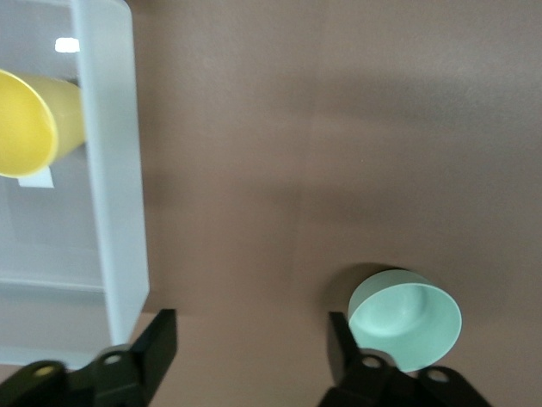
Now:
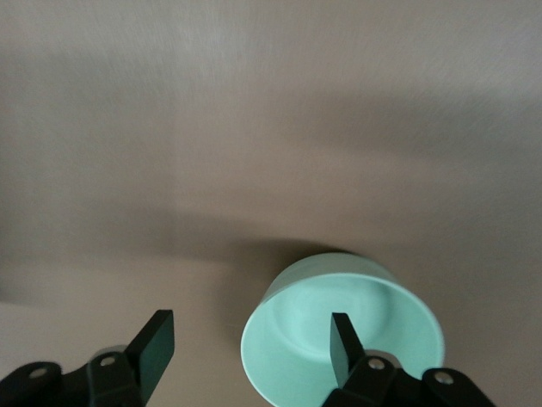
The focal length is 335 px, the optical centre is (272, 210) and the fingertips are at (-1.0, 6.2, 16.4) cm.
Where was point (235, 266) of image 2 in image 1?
[327, 289]
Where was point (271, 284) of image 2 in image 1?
[350, 299]
